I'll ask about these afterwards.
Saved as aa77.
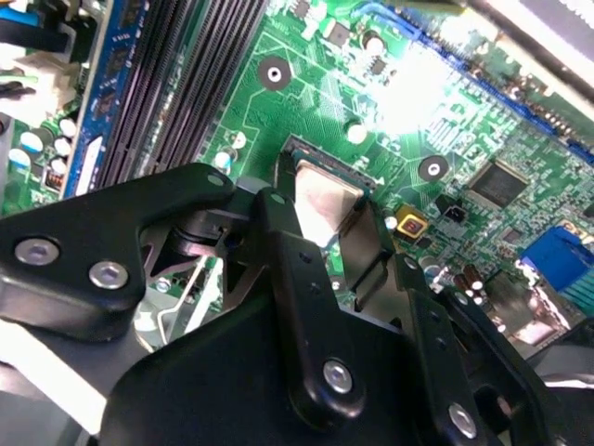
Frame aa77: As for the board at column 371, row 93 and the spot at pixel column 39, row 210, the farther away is the board at column 371, row 93.
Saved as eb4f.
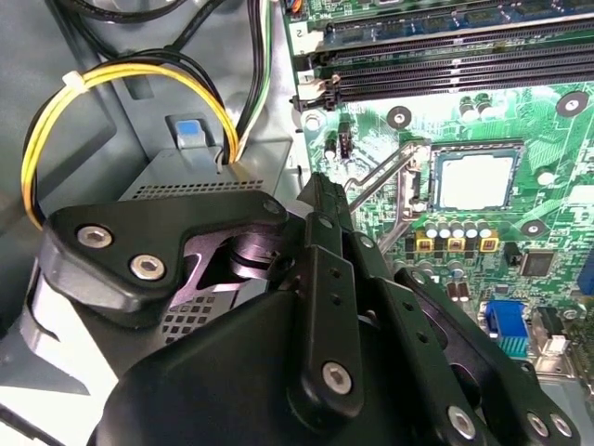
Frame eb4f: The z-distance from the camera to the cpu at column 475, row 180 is 19.0 centimeters.
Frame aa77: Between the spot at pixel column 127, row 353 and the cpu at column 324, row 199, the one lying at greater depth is the cpu at column 324, row 199.
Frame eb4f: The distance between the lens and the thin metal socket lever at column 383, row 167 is 20.1 centimeters.
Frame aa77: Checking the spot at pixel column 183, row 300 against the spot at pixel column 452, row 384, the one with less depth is the spot at pixel column 452, row 384.
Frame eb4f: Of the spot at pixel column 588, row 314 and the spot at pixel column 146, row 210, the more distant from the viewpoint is the spot at pixel column 588, row 314.
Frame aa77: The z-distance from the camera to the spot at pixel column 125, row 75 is 12.5 centimeters.
